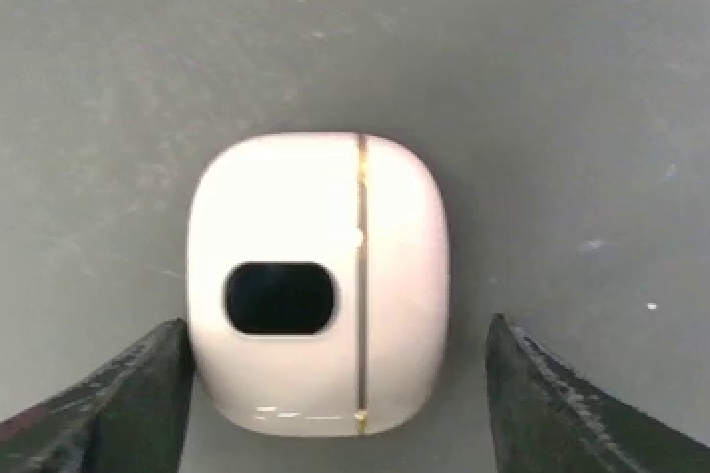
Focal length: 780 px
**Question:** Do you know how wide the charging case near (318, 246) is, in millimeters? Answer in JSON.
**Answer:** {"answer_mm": 44}

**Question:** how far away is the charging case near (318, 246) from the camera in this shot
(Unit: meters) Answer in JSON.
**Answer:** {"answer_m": 0.127}

